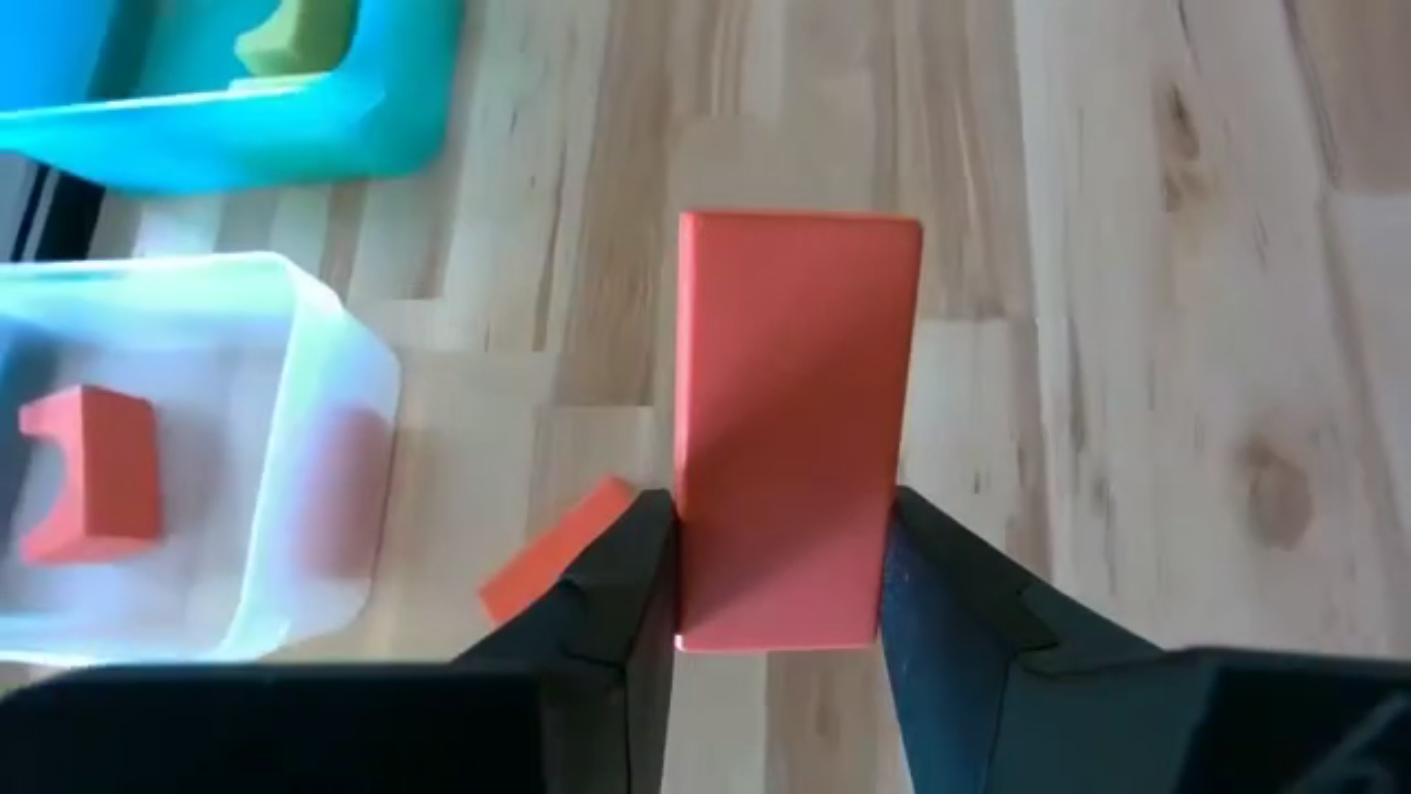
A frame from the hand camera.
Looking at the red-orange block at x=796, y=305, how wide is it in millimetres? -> 29
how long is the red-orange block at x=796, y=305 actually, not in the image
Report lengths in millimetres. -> 58
